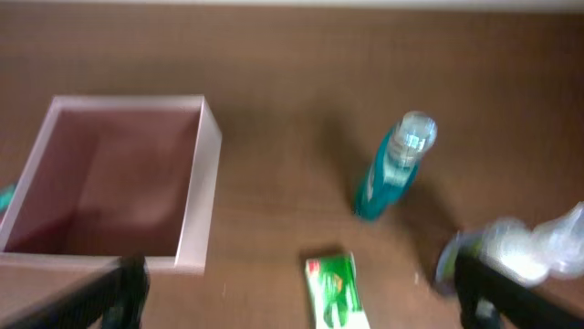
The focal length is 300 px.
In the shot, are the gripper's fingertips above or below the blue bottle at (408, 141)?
Below
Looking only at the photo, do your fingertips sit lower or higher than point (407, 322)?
Higher
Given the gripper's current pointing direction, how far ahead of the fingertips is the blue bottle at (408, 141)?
About 15.2 centimetres
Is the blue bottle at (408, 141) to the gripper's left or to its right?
Right
